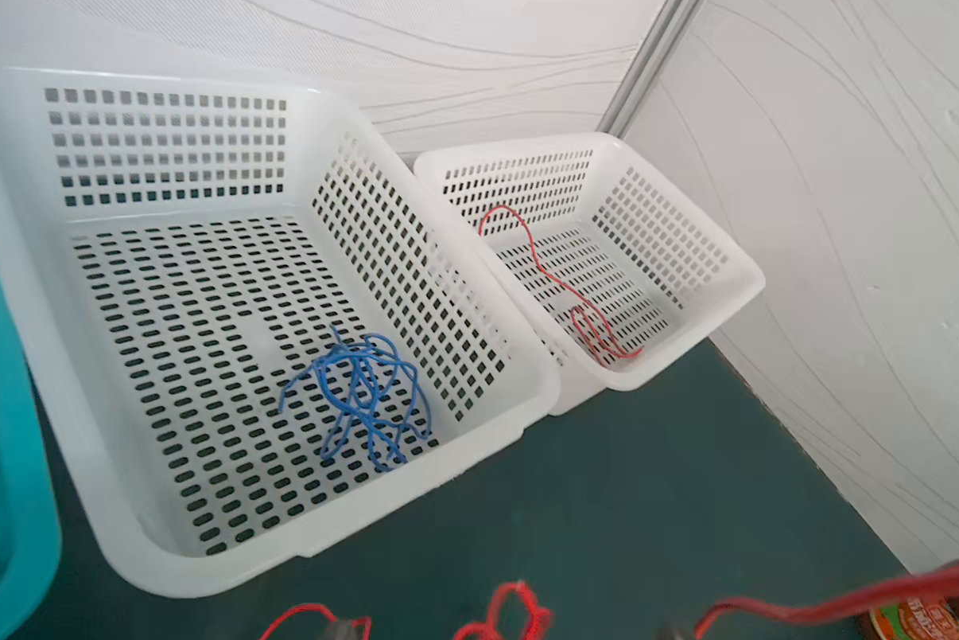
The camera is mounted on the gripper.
**Question:** How wide is the white basket seen at x=206, y=219 from the gripper's point of view?
**Answer:** 26.9 cm

**Question:** how far away is the sauce bottle from the camera in this shot
**Answer:** 44.0 cm

